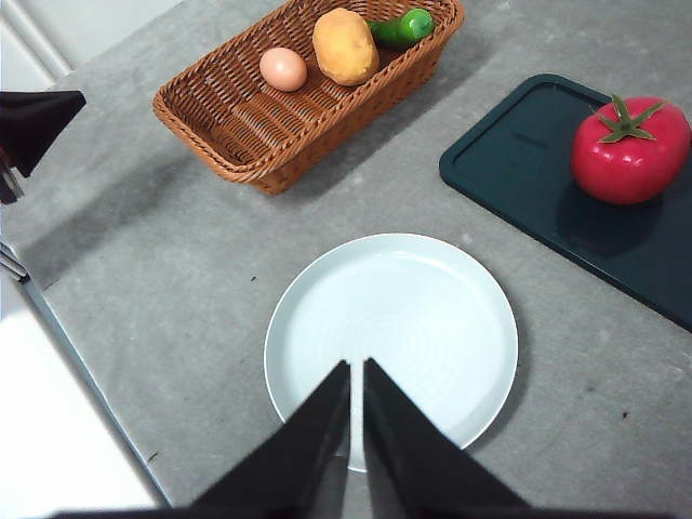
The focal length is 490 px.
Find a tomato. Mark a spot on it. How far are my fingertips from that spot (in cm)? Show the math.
Where the fingertips would meet: at (358, 375), depth: about 12.3 cm
Tomato: at (629, 151), depth: about 34.5 cm
Forward = object depth - fingertip depth = 34.5 - 12.3 = 22.2 cm
Right of the fingertips: about 19.3 cm
Down from the fingertips: about -10.4 cm
Total distance = sqrt(forward^2 + right^2 + down^2) = sqrt(22.2^2 + 19.3^2 + (-10.4)^2) = 31.2 cm
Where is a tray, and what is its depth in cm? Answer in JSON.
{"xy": [541, 162], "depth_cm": 43.3}
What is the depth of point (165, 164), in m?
0.546
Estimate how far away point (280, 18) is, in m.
0.533
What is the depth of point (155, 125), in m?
0.589
